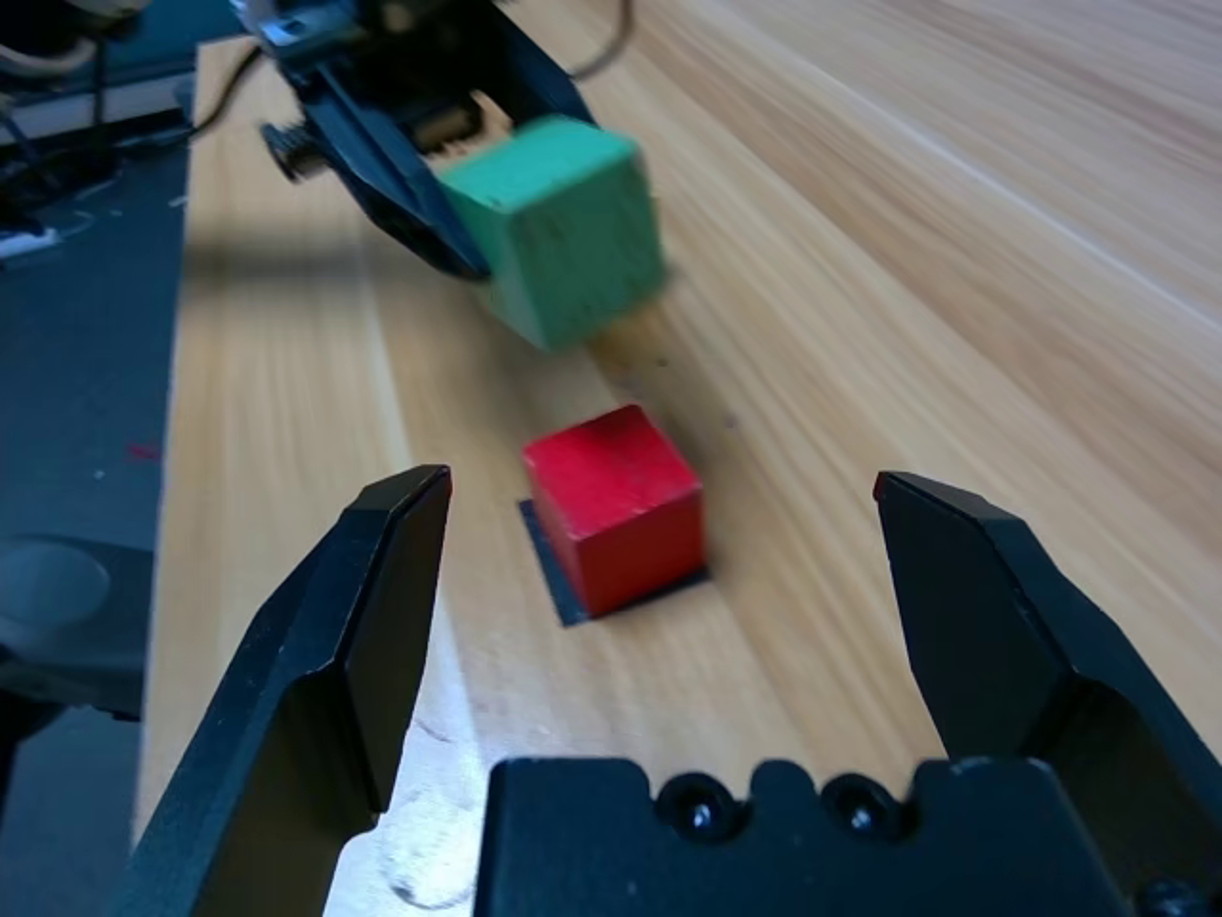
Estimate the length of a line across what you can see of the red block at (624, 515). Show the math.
Actual span: about 5.6 cm
Edges: (586, 421), (656, 593)
Span in the image = sqrt((656 - 586)^2 + (593 - 421)^2) = 186 px
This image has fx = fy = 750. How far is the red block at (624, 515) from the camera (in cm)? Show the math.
Distance from the camera = focal length * actual span / span in the image = 750 * 5.6 / 186 = 22.6 cm
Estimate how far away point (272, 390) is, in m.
0.317
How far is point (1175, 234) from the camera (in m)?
0.324
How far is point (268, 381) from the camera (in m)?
0.321
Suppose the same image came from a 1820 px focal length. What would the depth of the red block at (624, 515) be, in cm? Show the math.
Distance from the camera = focal length * actual span / span in the image = 1820 * 5.6 / 186 = 54.8 cm
